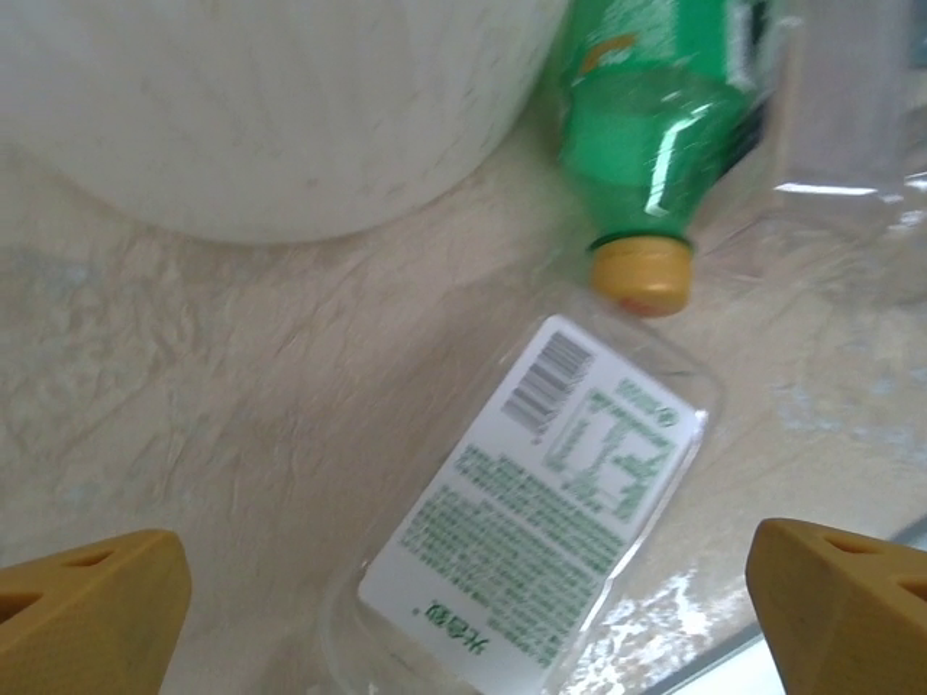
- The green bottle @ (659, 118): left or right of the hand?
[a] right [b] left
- a
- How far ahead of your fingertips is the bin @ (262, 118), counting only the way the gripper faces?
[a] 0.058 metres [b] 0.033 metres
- a
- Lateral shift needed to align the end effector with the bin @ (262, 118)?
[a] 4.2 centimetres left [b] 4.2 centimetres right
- a
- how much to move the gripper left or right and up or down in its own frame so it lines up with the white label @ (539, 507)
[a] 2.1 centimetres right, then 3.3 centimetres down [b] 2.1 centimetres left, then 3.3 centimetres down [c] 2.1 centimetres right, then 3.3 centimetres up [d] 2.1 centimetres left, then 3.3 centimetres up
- a
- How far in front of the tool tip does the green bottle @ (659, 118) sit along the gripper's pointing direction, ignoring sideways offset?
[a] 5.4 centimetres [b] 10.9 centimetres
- b
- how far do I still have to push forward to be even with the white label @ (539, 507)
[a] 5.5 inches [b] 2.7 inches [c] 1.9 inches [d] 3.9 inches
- c
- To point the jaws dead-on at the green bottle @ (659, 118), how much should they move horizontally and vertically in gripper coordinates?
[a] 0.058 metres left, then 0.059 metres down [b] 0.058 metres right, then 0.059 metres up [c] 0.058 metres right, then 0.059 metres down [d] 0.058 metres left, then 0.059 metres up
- b
